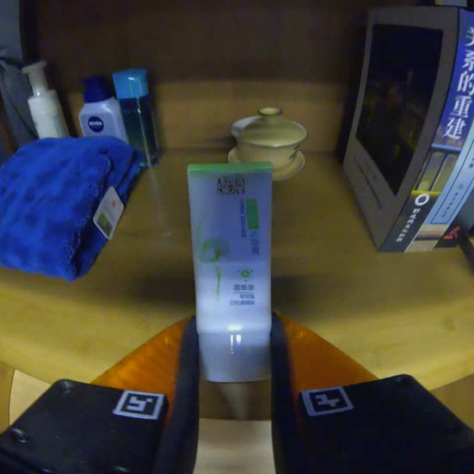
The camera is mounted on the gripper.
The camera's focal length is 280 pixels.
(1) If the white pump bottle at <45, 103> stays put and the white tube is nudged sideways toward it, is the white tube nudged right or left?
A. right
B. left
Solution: B
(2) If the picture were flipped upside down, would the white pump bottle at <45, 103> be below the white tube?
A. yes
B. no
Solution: A
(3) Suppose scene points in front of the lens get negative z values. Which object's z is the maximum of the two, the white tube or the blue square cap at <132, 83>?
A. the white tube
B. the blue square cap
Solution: A
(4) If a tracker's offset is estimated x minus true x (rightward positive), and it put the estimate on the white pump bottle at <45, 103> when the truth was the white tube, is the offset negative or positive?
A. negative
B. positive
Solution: A
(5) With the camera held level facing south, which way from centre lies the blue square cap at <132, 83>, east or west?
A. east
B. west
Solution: A
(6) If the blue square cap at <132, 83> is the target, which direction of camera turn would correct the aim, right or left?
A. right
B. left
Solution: B
